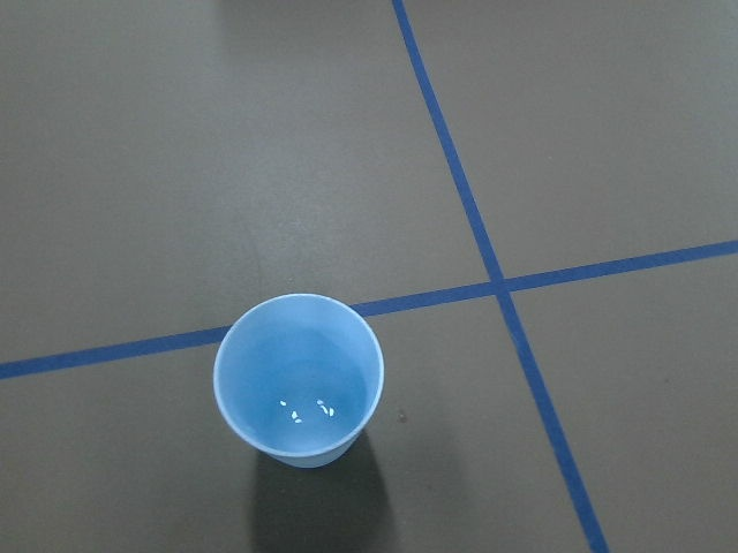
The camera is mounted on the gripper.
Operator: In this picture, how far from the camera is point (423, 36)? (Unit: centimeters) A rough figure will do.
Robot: 48
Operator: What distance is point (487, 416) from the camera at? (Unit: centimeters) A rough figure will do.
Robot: 32
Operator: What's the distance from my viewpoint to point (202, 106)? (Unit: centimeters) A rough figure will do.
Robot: 43
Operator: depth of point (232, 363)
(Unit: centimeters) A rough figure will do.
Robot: 25
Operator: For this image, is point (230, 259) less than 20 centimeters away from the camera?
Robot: no
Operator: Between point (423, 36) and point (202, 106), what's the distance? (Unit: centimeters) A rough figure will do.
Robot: 21
